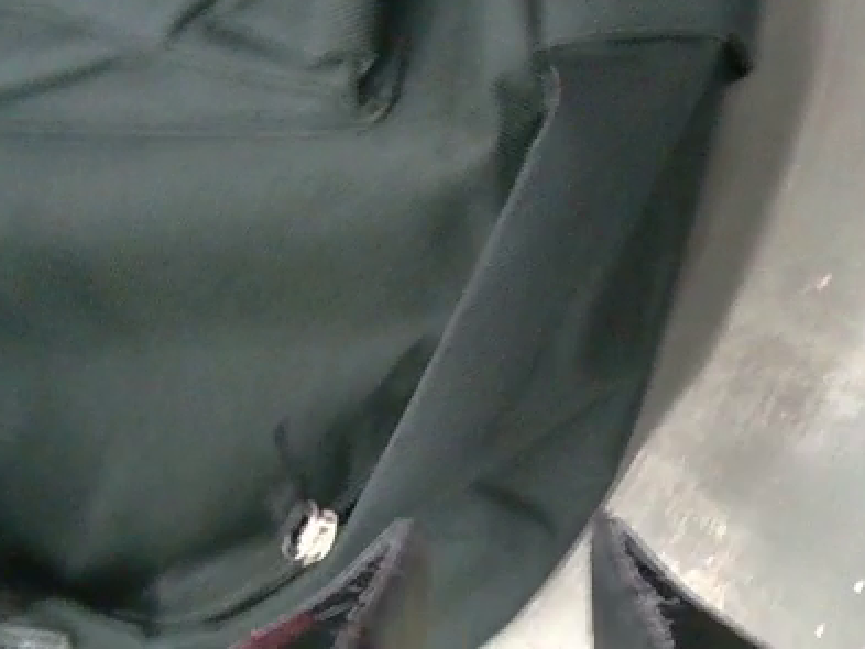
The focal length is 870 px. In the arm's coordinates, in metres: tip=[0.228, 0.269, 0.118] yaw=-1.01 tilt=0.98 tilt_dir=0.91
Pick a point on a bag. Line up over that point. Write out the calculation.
Bag: pixel (117, 214)
Where the gripper would land: (683, 501)
Gap right in the image ≈ -0.132 m
Gap up in the image ≈ 0.076 m
Image right, in the arm's axes = (cos(yaw), sin(yaw)) = (cos(-1.01), sin(-1.01)) = (0.532, -0.847)
Image up, in the arm's axes = (-sin(yaw), cos(yaw)) = (0.847, 0.532)
Move = gap right × image right + gap up × image up = -0.132 × (0.532, -0.847) + 0.076 × (0.847, 0.532) = (-0.006, 0.152) m
Goal = tip + move = (0.228, 0.269) + (-0.006, 0.152) = (0.222, 0.421) m
Length of the move = √((-0.006)² + 0.152²) = 0.152 m
Lined up already (within 0.02 m)? 0.152 ≥ 0.02, so no
